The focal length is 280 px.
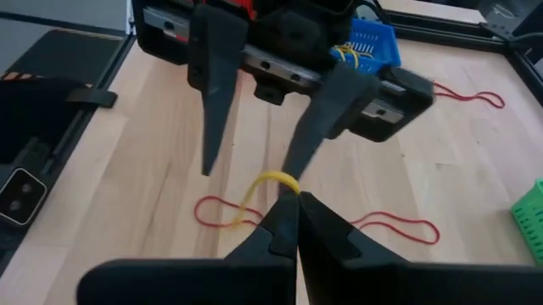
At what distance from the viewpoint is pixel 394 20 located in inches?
22.93

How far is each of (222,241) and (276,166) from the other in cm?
11.1

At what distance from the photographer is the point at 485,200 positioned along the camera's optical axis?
359 millimetres

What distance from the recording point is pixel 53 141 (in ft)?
1.064

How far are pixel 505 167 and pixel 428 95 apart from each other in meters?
0.348

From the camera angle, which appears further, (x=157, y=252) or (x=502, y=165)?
(x=502, y=165)

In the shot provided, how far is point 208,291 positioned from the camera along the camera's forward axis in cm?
3.6

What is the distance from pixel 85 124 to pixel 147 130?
0.076 metres

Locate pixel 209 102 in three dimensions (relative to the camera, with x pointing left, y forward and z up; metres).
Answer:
(0.031, 0.135, 0.025)

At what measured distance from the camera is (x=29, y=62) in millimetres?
1455

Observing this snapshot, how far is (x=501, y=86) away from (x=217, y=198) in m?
0.560

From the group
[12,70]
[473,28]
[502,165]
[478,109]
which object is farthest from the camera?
[12,70]

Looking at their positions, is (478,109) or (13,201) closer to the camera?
(13,201)

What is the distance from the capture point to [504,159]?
0.406 metres

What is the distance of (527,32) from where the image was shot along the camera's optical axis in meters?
1.503

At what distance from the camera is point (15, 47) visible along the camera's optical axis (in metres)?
1.502

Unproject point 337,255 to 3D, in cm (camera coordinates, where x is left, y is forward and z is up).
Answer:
(-1.4, 6.1, -2.3)
